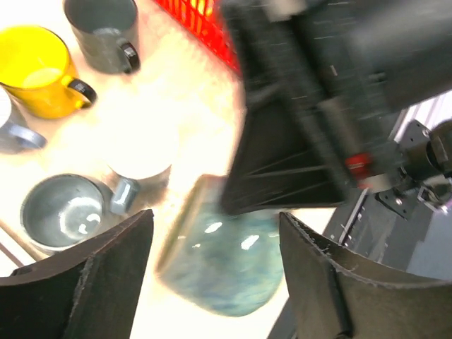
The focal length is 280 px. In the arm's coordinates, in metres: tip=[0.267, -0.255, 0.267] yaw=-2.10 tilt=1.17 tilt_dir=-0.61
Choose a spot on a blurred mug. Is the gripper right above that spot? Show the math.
Blurred mug: pixel (219, 265)
Spot straight below the gripper: (207, 224)
Offset right in the image ≈ 0.009 m
Offset up in the image ≈ -0.025 m
Image right, in the arm's axes = (cos(yaw), sin(yaw)) = (cos(-2.10), sin(-2.10)) = (-0.505, -0.863)
Image up, in the arm's axes = (-sin(yaw), cos(yaw)) = (0.863, -0.505)
Move = offset right * image right + offset up * image up = 0.009 * (-0.505, -0.863) + (-0.025) * (0.863, -0.505) = (-0.026, 0.005) m
New position = tip + move = (0.267, -0.255) + (-0.026, 0.005) = (0.241, -0.250) m
Length of the move = sqrt((-0.026)^2 + 0.005^2) = 0.026 m
Lined up (within 0.02 m)? 0.026 >= 0.02, so no
